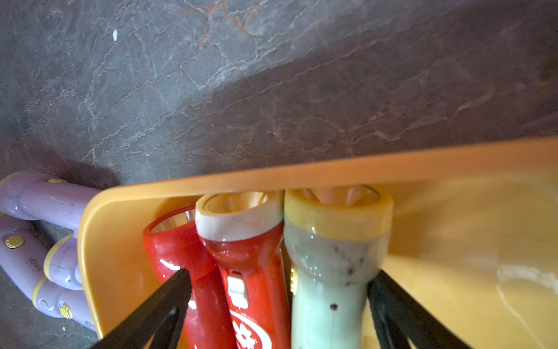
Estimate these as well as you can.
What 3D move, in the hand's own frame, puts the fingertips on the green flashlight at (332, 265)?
Right 2.1 cm, up 2.6 cm, back 1.2 cm.
